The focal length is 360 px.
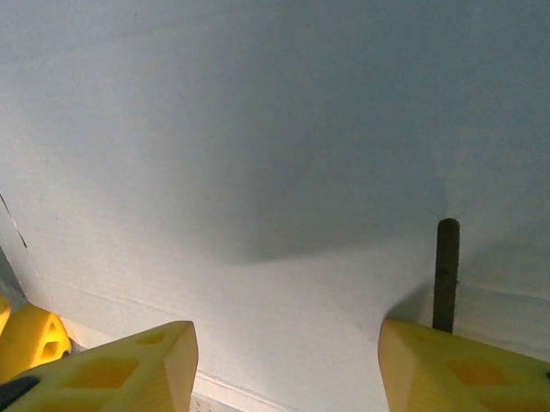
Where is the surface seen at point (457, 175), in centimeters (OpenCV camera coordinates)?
(3.9, -0.7, 7.5)

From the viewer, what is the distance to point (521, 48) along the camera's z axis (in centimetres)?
6.3

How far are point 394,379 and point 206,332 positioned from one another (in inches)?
3.21

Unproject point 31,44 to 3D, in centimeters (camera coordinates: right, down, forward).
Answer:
(-8.4, -5.6, 12.3)

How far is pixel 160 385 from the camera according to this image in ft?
0.228

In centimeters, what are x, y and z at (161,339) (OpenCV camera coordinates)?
(-2.5, 3.0, 7.9)

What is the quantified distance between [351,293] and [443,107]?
2.10 inches

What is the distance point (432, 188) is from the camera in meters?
0.078

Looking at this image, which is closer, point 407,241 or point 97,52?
point 407,241

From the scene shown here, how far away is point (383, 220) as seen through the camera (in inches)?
3.38

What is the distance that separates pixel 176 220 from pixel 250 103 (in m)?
0.051

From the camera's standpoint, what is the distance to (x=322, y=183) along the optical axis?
9.0 cm

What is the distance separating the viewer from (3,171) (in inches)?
6.68

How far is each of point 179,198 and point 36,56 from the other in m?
0.072

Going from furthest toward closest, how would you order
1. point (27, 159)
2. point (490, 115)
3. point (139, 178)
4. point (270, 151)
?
point (27, 159)
point (139, 178)
point (270, 151)
point (490, 115)

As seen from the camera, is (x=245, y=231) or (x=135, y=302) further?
(x=135, y=302)

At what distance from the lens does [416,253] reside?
85mm

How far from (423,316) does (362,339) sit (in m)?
0.020

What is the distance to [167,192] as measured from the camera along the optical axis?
0.118 m

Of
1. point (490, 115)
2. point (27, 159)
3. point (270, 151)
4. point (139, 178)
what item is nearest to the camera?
point (490, 115)

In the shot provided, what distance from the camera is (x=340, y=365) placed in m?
0.111

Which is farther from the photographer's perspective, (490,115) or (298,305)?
(298,305)

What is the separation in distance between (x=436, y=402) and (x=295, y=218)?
0.053 metres
